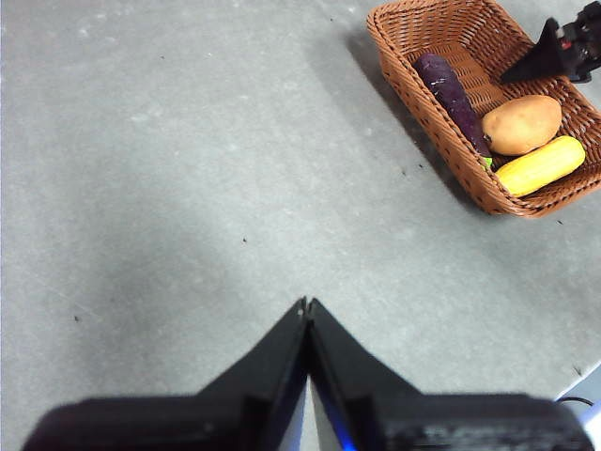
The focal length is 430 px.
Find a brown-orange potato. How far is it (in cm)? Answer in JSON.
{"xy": [521, 125], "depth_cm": 43.1}
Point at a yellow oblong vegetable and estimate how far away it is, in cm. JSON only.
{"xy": [545, 166], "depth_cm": 42.2}
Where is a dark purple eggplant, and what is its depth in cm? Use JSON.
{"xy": [451, 92], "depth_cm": 45.9}
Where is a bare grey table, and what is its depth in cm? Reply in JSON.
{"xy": [189, 169], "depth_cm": 41.5}
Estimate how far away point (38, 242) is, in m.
0.355
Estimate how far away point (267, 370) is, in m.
0.087
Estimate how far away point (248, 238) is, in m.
0.392
